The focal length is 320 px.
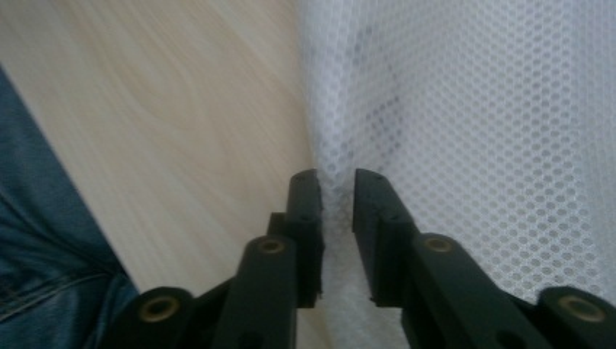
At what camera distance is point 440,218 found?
107 millimetres

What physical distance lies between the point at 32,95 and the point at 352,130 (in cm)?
17.5

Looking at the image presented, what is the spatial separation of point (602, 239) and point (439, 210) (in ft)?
0.189

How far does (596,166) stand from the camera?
3.97 inches

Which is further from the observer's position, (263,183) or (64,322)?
(64,322)

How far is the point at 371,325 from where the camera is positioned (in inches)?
3.79

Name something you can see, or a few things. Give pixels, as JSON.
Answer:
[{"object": "mesh", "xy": [471, 131]}]

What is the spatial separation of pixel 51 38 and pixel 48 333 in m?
0.176

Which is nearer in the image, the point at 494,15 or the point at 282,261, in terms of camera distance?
the point at 282,261

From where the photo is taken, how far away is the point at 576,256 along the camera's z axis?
0.317 feet

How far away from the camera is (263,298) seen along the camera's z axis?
0.054 metres

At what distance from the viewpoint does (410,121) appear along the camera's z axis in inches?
4.52

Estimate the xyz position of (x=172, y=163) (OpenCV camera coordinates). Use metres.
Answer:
(-0.065, -0.005, 0.151)

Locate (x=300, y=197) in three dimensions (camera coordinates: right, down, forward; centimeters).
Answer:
(-0.2, 0.6, 8.4)

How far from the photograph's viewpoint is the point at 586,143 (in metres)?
0.102

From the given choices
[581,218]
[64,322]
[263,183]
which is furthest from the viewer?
[64,322]

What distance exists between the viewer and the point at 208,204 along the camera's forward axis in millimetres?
145
